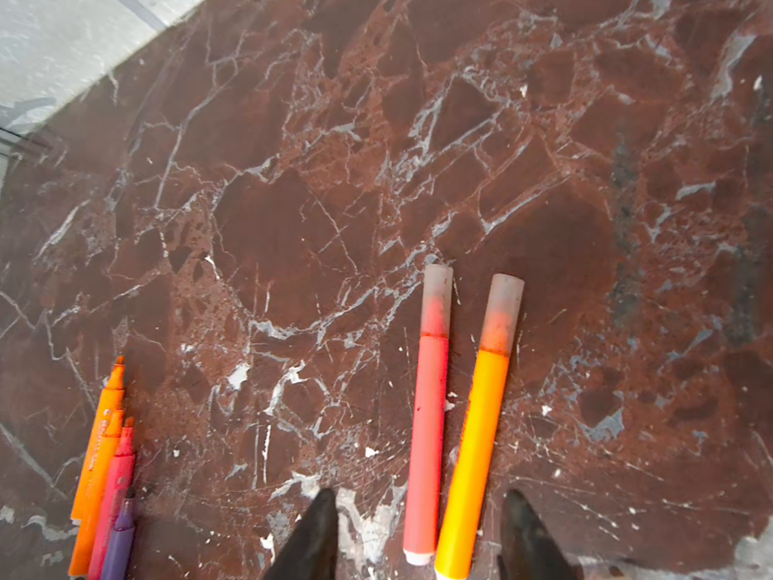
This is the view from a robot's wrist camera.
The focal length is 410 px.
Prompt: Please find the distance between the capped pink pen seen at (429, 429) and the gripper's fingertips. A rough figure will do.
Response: Looks like 11 cm.

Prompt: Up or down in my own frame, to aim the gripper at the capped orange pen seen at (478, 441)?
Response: You'd move down.

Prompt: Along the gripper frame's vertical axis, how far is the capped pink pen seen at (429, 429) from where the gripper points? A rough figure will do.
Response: Go 7 cm down.

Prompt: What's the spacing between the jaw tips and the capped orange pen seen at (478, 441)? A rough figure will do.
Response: It measures 10 cm.

